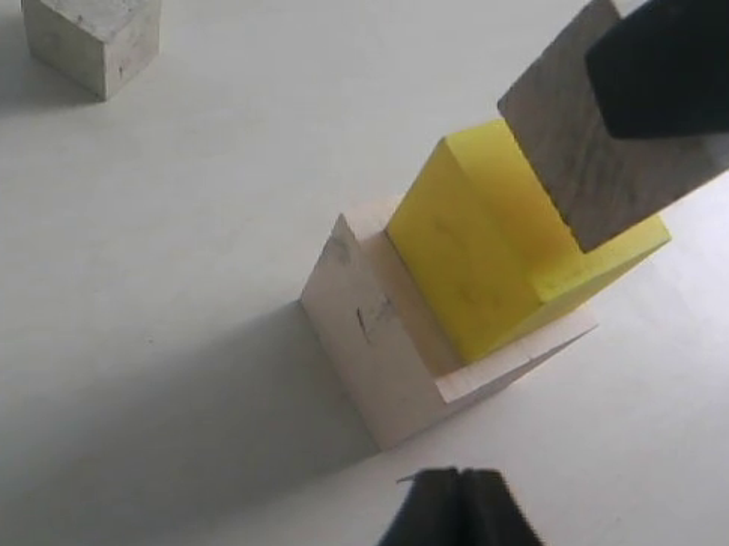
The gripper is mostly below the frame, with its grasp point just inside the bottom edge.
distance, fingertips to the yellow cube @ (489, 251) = 12 centimetres
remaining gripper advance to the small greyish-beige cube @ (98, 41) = 23 centimetres
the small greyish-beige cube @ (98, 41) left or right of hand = left
